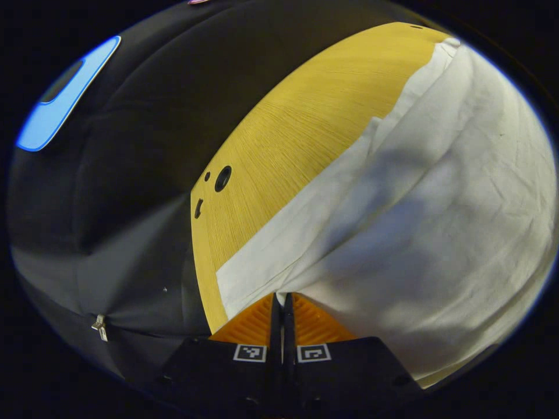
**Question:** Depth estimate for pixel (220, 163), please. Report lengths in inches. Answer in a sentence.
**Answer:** The camera is separated from pixel (220, 163) by 15.1 in.

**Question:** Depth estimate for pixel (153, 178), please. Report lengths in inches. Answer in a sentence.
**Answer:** The camera is separated from pixel (153, 178) by 16.9 in.

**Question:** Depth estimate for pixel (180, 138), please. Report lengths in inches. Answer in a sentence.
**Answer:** The camera is separated from pixel (180, 138) by 15.1 in.

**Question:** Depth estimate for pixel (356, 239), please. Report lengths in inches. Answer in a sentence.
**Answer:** The camera is separated from pixel (356, 239) by 4.4 in.

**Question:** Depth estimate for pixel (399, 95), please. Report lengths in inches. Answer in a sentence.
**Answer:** The camera is separated from pixel (399, 95) by 4.7 in.

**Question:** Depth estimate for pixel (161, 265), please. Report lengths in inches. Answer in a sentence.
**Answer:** The camera is separated from pixel (161, 265) by 19.3 in.

